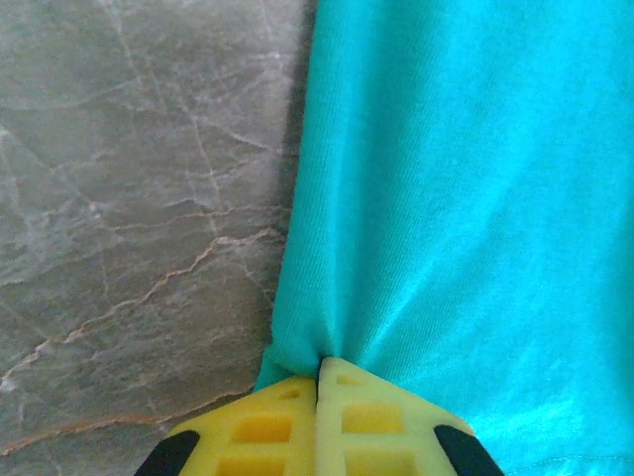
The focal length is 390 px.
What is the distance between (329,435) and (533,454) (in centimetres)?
10.8

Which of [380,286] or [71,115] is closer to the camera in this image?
[71,115]

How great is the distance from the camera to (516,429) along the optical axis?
4.81 inches

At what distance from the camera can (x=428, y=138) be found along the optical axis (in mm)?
82

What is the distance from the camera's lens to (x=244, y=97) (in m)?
0.070

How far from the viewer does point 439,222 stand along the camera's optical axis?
3.50 inches

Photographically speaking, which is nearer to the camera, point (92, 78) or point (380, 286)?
point (92, 78)

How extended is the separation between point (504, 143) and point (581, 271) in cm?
5.3

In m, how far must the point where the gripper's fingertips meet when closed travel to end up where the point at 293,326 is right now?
0.019

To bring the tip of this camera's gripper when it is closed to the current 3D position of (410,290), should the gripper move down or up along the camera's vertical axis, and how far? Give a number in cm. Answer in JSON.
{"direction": "up", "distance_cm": 2.3}

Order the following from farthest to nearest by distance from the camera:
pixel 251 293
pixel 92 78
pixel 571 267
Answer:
pixel 571 267 → pixel 251 293 → pixel 92 78

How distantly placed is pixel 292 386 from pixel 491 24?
3.36 inches

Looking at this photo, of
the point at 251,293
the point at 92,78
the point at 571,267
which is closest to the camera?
the point at 92,78

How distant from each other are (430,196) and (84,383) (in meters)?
0.083

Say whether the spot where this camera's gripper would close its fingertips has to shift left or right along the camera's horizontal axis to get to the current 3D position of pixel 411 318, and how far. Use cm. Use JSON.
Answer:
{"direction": "right", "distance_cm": 2.3}

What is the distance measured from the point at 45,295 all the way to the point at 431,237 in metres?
0.079

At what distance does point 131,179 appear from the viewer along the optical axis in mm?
68

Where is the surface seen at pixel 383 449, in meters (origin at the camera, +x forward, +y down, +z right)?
(0.058, 0.032, 0.011)

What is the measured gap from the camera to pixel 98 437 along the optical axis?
0.084m

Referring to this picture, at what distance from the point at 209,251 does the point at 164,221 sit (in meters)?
0.010

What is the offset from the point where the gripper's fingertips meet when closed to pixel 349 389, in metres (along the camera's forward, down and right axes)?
(-0.016, -0.005, 0.006)

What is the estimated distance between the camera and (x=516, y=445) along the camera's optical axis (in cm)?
12.5

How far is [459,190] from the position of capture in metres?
0.089

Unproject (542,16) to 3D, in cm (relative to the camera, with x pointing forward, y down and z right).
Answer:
(8.3, -4.8, 5.0)

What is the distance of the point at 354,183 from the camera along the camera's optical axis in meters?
0.082

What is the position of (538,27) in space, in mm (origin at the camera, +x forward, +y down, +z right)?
(84, -46, 49)
